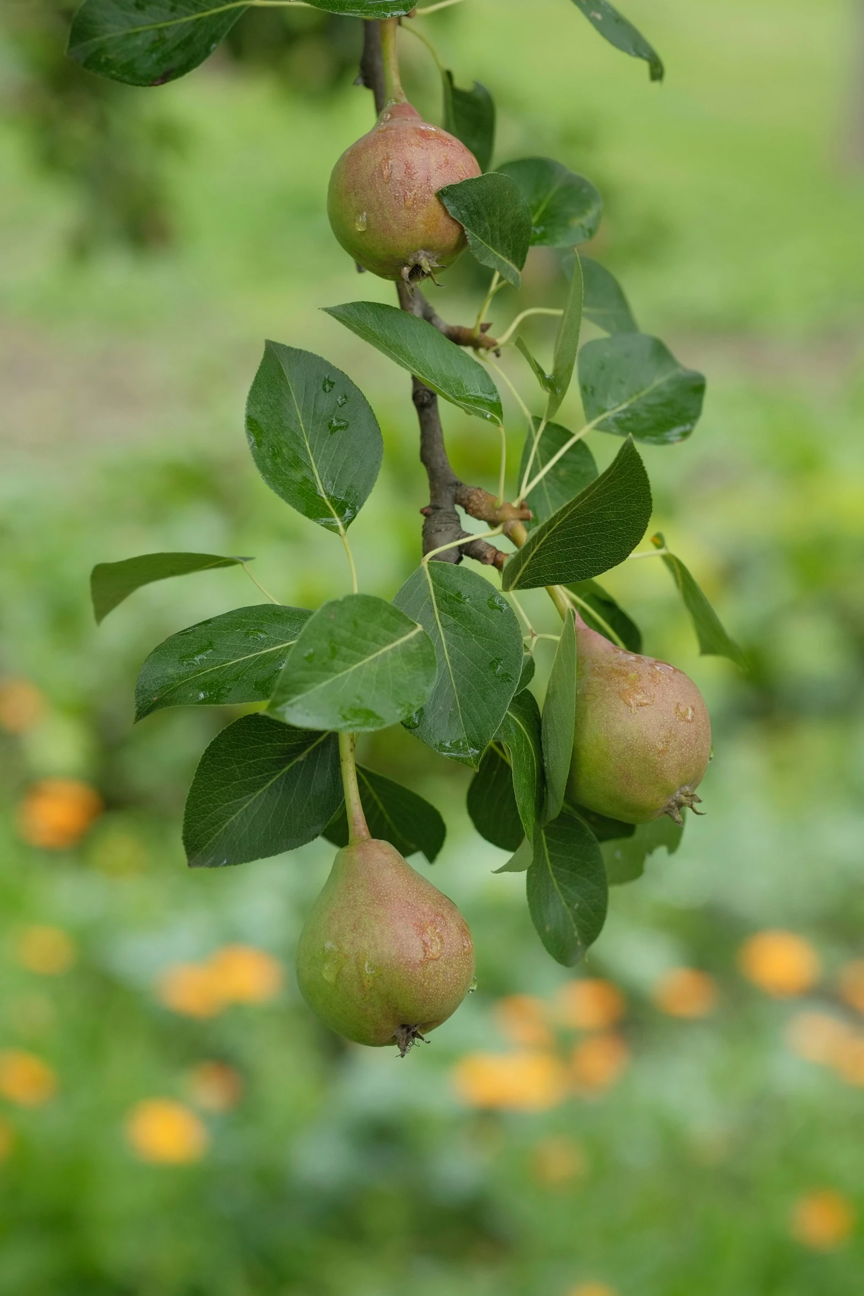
How long does the wet leaf at x=464, y=657 measure from end to end? Report lengths in cm. Digits only. -> 6.7
length the green leaf at x=558, y=719 please
Report lengths in cm. Digits only. -> 6.9
Any idea how wide the green and red pear at x=382, y=950 is? Report lengths in cm. Digits only. -> 5.9
